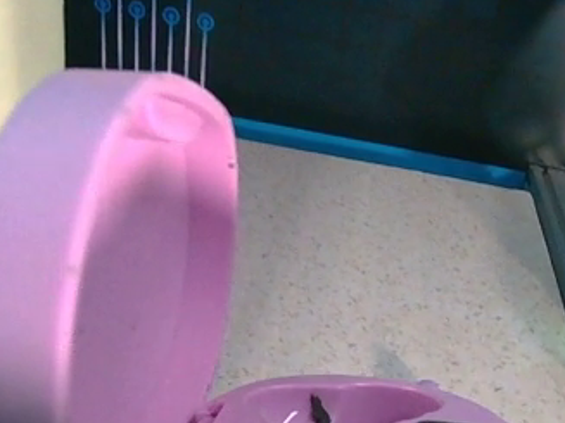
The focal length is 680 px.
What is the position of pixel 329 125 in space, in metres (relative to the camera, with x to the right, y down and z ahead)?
(0.052, -0.094, 0.746)

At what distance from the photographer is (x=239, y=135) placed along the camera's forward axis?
735 millimetres

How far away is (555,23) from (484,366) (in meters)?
0.40

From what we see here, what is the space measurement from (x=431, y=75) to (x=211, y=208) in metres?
0.65

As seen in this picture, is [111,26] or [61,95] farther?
[111,26]

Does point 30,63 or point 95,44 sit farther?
point 95,44

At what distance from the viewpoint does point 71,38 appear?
0.76 metres

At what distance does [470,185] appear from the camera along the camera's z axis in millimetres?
649

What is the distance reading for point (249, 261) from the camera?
19.32 inches

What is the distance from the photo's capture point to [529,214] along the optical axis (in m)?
0.60

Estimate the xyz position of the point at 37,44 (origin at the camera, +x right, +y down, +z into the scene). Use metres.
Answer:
(-0.178, -0.122, 0.520)

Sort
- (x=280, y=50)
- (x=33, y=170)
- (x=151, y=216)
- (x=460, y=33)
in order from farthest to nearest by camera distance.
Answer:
(x=280, y=50), (x=460, y=33), (x=151, y=216), (x=33, y=170)

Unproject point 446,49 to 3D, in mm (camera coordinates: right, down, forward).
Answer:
(168, -165, 682)

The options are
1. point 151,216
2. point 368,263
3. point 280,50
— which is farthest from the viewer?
point 280,50

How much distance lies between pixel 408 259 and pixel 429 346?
0.10 m

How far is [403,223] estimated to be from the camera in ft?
1.86

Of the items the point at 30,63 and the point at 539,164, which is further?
the point at 539,164

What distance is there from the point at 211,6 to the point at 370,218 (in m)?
0.30

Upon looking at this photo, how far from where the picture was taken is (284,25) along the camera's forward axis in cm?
70.7

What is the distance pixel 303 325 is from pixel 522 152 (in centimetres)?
39.7

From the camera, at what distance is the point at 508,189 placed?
0.65 metres

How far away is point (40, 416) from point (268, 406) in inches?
1.74

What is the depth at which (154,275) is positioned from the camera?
75 mm
